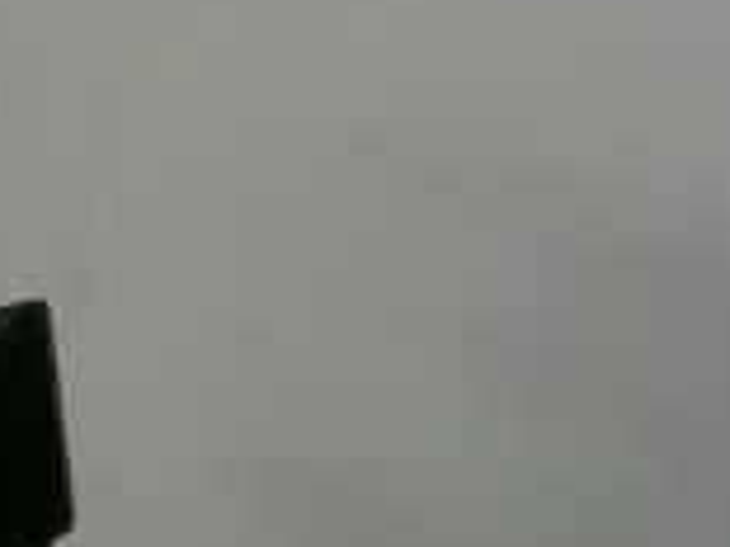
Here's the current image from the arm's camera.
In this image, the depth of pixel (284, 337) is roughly 17.1 centimetres.
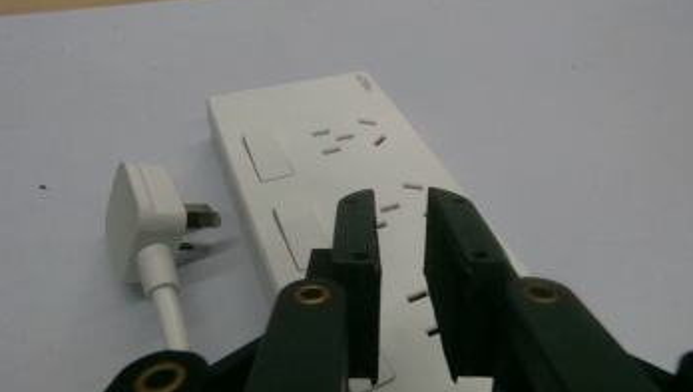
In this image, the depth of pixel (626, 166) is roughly 23.5 centimetres.
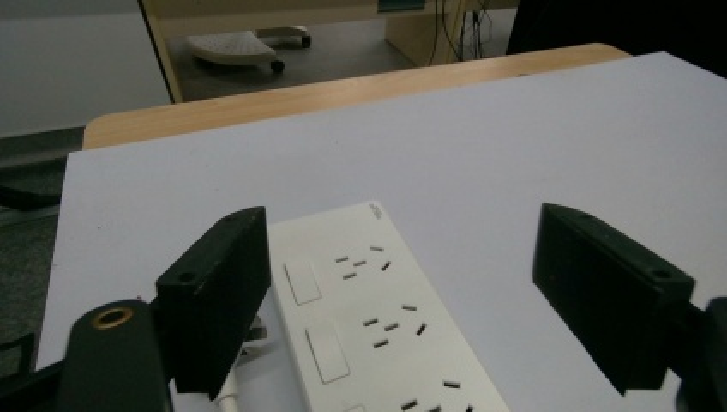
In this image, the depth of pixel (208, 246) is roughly 7.9 centimetres.
